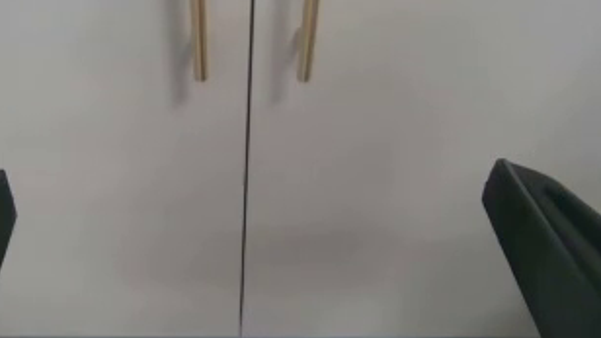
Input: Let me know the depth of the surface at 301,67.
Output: 494 mm
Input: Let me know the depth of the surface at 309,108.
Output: 551 mm
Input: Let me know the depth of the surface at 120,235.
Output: 637 mm
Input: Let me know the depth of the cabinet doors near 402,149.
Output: 602 mm
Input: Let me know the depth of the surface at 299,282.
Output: 740 mm
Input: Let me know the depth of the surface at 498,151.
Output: 619 mm
